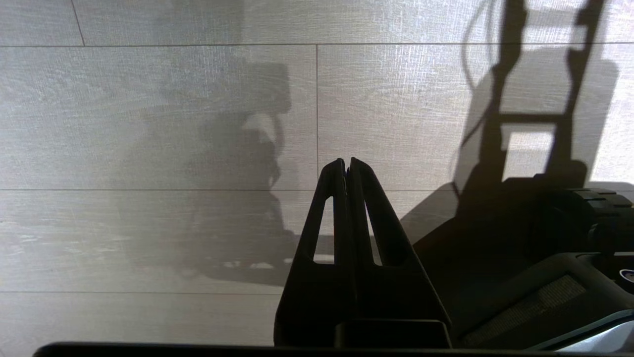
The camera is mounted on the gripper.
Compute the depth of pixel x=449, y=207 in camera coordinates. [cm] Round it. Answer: I'd say 47 centimeters.
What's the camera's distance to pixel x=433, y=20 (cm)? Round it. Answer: The camera is 37 centimeters from pixel x=433, y=20.
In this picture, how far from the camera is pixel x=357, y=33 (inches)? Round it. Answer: Maybe 15 inches.
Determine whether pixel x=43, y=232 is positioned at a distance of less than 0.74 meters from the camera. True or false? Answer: True.
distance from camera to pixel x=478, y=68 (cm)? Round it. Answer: It's 39 centimeters away.
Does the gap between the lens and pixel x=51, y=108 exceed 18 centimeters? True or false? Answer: True.
